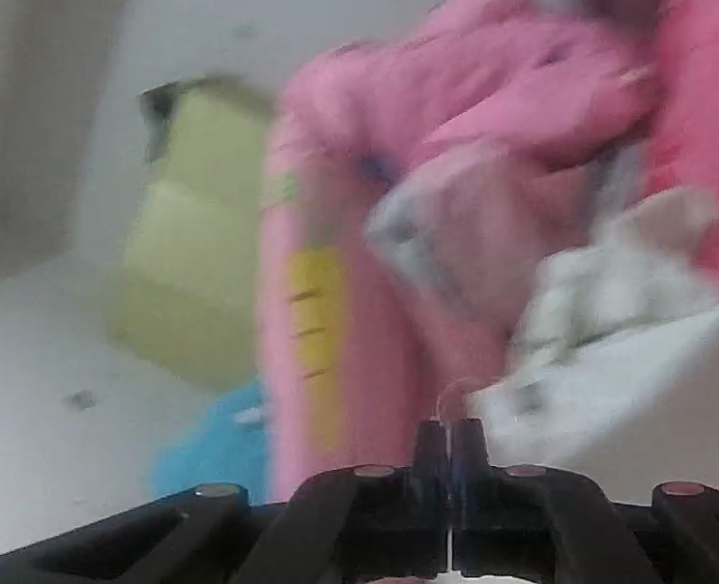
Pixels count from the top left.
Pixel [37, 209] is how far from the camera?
Roughly 3.080 m.
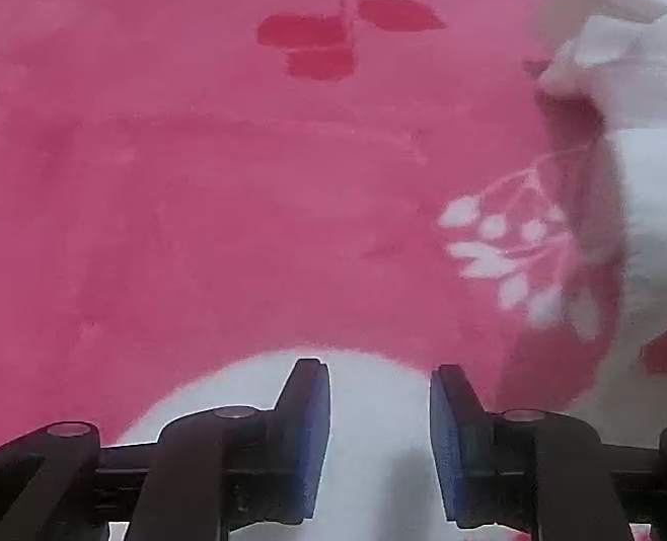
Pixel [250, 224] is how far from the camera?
Roughly 0.234 m.
